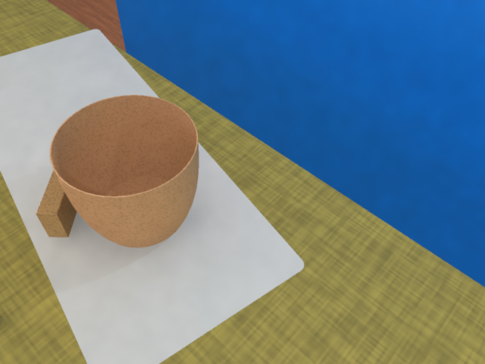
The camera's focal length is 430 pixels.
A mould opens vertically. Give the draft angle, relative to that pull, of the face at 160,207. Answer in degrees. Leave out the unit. 2
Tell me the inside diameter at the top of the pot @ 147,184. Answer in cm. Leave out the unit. 15.4
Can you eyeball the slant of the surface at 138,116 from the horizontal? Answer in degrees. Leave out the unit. 88
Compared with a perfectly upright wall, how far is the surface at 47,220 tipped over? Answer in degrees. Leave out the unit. 0
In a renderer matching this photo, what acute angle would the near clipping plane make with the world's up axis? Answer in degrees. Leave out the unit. 50
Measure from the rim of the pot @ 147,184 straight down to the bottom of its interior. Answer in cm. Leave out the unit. 12.5
